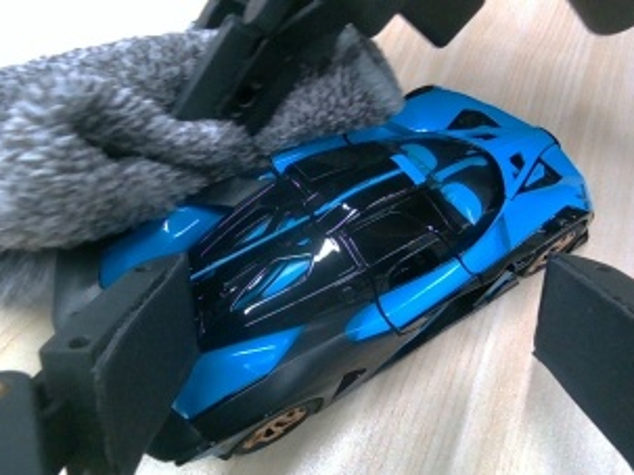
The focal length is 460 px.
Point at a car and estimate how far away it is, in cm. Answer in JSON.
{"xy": [350, 245], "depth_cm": 10.9}
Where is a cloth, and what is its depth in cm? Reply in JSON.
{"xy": [49, 155], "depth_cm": 10.1}
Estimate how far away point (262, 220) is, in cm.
11.6
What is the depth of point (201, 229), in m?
0.118
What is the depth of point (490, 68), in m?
0.199
